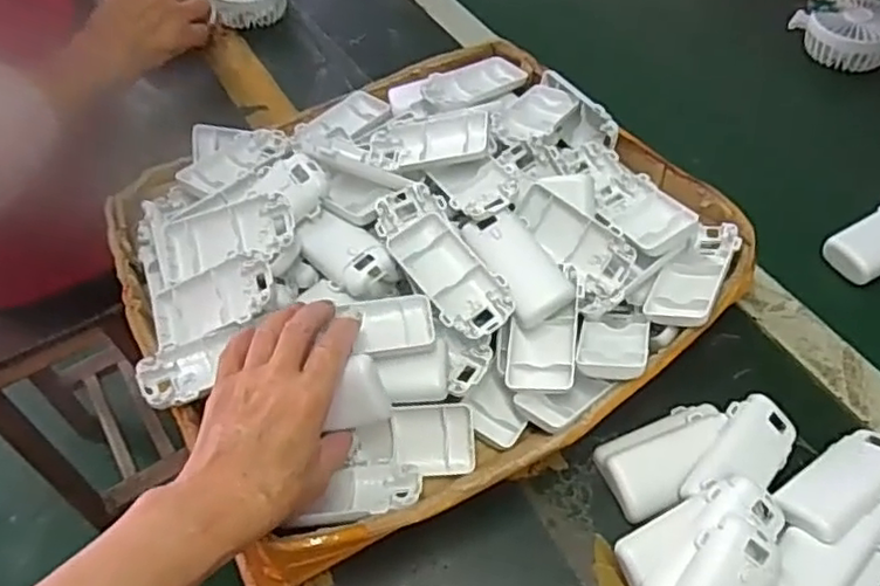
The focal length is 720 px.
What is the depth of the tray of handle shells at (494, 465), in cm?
54.1
